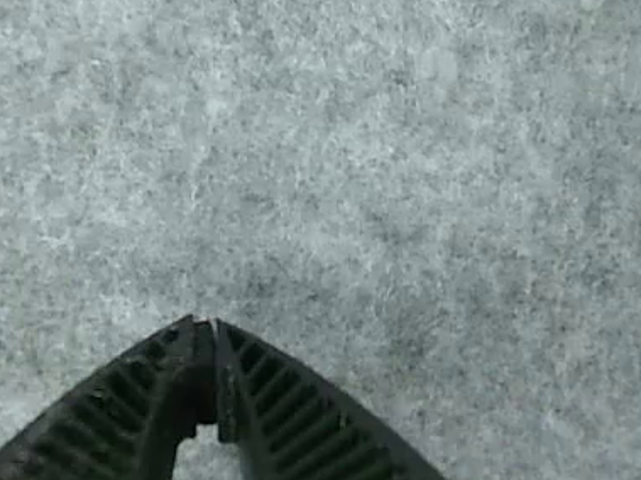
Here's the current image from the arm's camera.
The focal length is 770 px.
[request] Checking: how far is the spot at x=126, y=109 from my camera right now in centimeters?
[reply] 16.8
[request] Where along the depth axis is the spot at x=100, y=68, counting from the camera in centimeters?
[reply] 16.8
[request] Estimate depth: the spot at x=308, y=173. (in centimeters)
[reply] 16.9
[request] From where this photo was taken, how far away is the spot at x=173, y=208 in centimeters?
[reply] 16.8
